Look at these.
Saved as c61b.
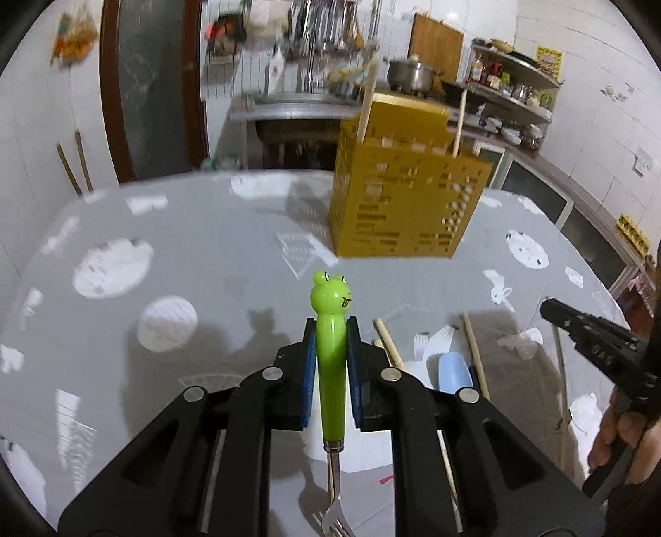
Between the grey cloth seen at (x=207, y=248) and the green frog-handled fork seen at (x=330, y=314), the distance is 20.3 cm.
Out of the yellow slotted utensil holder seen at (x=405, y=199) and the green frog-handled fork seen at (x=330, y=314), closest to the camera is the green frog-handled fork.
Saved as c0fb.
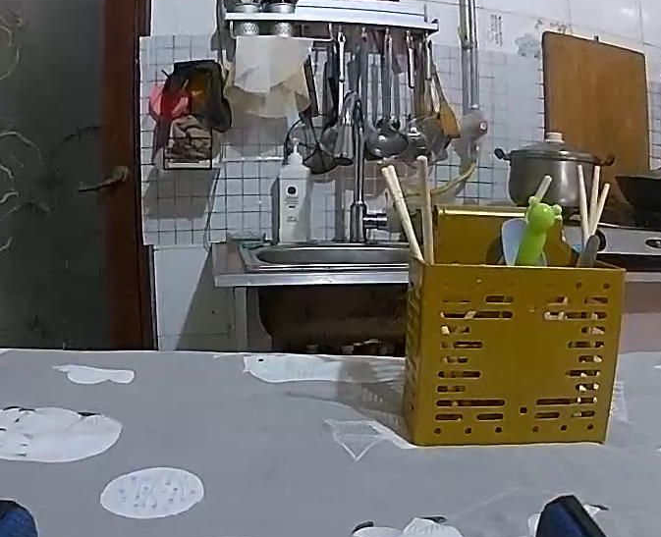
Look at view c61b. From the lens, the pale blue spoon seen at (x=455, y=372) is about 17.5 cm away.
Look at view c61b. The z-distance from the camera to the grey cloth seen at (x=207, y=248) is 25.5 cm.
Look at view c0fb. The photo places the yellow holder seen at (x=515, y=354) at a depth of 40.2 cm.
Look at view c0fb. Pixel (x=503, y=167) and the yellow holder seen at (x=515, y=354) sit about 147.8 cm from each other.
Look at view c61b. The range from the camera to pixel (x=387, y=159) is 19.9 cm.
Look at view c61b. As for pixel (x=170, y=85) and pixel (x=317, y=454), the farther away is pixel (x=170, y=85).
